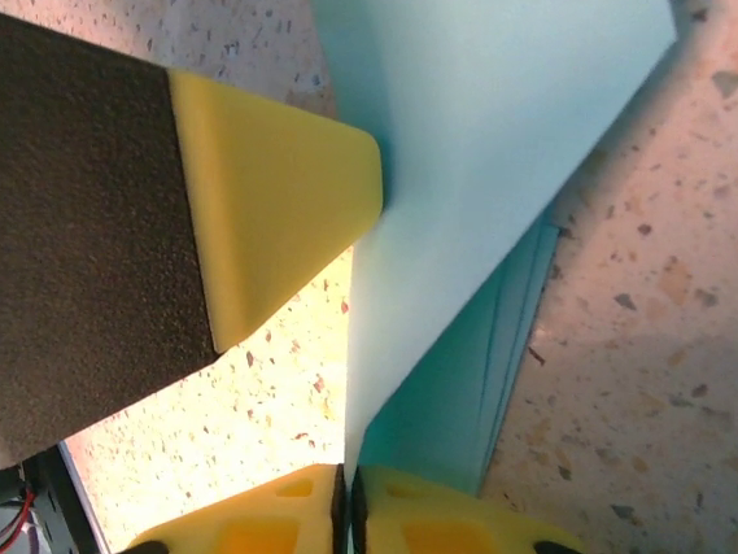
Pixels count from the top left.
[INFO] tool tip to the paper near x=487, y=87: 2.8 inches
